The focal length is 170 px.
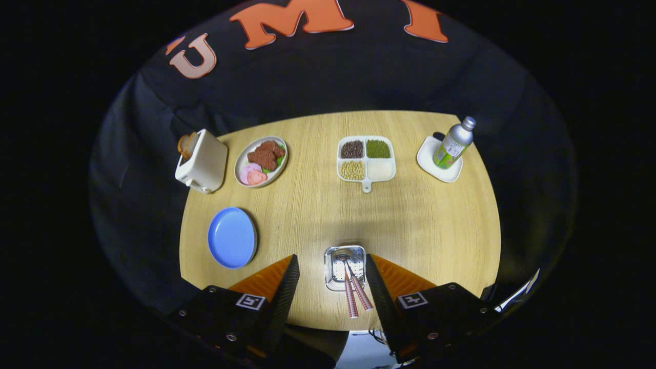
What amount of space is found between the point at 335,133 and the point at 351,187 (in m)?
0.218

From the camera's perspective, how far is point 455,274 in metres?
0.265

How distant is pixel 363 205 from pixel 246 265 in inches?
14.26

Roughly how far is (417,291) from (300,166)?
0.445 meters

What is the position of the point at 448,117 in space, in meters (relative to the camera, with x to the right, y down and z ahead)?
(0.419, -0.305, 0.443)

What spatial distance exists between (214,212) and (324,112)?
2.068ft

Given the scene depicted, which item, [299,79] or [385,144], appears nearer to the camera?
[385,144]

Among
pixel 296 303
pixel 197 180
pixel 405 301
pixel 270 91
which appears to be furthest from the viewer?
pixel 270 91

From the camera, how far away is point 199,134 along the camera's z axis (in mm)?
432

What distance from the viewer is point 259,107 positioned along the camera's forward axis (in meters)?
0.634

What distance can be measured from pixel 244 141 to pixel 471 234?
32.74 inches

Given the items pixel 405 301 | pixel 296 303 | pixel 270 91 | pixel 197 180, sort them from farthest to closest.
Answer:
pixel 270 91, pixel 197 180, pixel 296 303, pixel 405 301

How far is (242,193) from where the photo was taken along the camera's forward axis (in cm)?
47.4

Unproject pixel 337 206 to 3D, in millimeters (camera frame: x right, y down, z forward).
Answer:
(13, 41, 396)

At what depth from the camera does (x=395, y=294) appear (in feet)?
0.247

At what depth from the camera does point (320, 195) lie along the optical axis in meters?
0.417

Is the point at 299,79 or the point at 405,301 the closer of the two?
the point at 405,301

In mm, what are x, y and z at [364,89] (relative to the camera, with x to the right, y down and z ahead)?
(120, -430, 507)

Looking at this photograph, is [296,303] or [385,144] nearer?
[296,303]

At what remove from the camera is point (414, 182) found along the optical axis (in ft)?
1.242

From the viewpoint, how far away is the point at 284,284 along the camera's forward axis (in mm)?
93

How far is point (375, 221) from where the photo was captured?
14.27 inches

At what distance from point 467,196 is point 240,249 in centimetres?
63.1
